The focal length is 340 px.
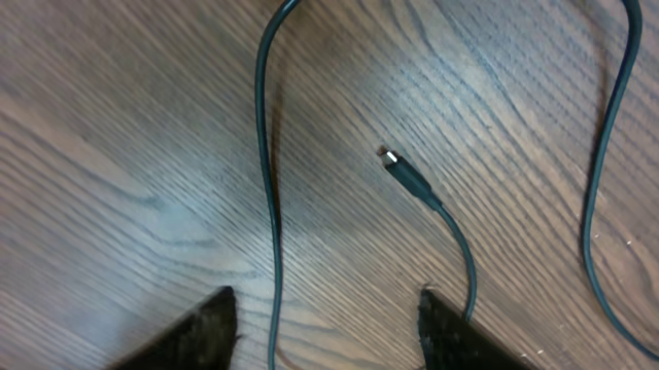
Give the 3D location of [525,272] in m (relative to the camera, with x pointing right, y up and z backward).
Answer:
(0.114, -0.051, -0.194)

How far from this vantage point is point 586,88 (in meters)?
0.156

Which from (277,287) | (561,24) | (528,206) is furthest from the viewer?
(277,287)

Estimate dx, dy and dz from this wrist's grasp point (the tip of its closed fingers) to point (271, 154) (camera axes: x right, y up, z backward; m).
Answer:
(-0.029, 0.049, -0.075)

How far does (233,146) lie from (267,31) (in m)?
0.057

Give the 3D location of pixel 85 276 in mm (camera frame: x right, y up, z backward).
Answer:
(-148, -55, -200)

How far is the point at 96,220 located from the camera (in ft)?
0.610

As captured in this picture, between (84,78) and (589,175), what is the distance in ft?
0.840

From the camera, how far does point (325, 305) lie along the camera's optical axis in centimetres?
20.4

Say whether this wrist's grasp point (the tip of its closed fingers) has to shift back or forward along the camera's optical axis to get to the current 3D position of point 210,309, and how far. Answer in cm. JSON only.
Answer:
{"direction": "back", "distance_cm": 1.9}

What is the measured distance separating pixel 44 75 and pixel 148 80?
50mm

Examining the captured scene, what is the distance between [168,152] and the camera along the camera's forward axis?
0.560ft

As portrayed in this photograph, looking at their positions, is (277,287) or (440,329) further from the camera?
(277,287)

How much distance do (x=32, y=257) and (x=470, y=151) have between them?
25.5 cm

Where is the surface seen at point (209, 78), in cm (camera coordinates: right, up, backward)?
(-5.7, 5.1, -15.7)

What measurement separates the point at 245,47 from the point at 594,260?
221mm

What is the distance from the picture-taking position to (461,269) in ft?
0.635

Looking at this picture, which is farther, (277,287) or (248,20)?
(277,287)

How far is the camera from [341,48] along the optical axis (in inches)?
5.96

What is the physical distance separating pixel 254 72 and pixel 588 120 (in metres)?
0.162

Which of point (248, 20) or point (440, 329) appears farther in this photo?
point (248, 20)

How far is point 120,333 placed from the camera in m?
0.216

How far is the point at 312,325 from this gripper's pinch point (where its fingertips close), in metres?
0.128

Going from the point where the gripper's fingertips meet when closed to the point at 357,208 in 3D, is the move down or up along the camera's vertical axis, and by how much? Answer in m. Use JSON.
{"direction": "up", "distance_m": 0.022}

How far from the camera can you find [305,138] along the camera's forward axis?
0.547 ft

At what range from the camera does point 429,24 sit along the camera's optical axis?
0.483ft

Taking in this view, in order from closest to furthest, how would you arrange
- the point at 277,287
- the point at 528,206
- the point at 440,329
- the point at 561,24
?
the point at 440,329 < the point at 561,24 < the point at 528,206 < the point at 277,287
